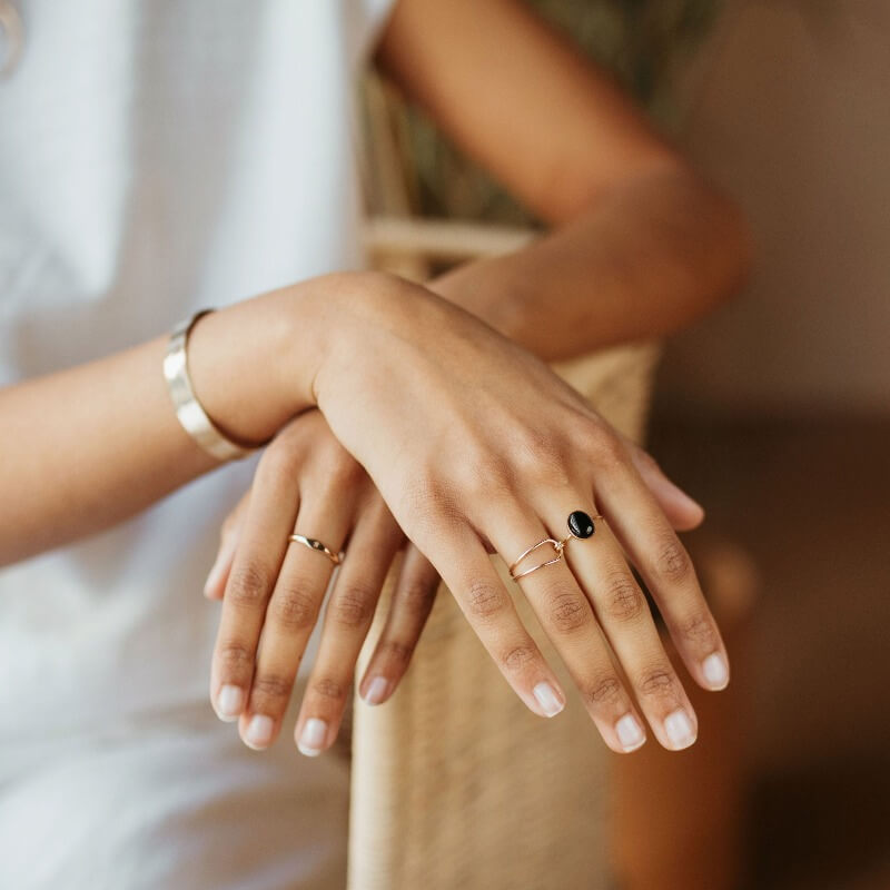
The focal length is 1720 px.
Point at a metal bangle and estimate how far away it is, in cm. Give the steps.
Position in the image: (190, 399)
Opposite edges: (171, 333), (217, 460)
Span in the image = √((217 - 171)² + (460 - 333)²) = 135 px
Physical span ≈ 4.6 cm
Distance = focal length × physical span / span in the image = 1720 × 4.6 / 135 = 58.6 cm
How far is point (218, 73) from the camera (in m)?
0.71
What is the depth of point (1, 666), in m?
0.66
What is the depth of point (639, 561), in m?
0.54
